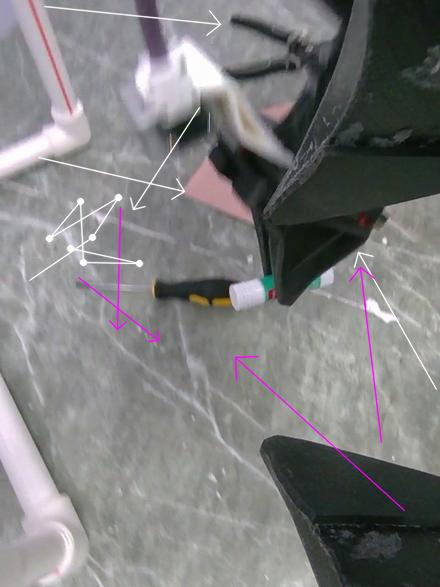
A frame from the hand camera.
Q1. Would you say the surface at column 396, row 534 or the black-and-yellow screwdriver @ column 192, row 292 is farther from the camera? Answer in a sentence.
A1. It would be the black-and-yellow screwdriver @ column 192, row 292.

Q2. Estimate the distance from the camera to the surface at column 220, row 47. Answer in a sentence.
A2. It's roughly 57.0 cm from the lens.

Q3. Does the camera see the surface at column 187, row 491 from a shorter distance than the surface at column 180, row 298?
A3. Yes

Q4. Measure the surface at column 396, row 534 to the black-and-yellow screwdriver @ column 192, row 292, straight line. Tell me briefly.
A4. roughly 29.0 cm

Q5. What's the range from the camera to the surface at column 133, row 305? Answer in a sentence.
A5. I'd say 37.4 cm.

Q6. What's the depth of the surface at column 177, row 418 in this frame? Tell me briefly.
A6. Roughly 32.4 cm from the viewpoint.

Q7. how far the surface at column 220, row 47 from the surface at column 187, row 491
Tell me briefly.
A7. 56.7 cm

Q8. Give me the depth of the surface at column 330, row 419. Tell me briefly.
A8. Somewhere near 32.5 cm.

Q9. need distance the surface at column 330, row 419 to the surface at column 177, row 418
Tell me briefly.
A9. Approximately 12.8 cm.

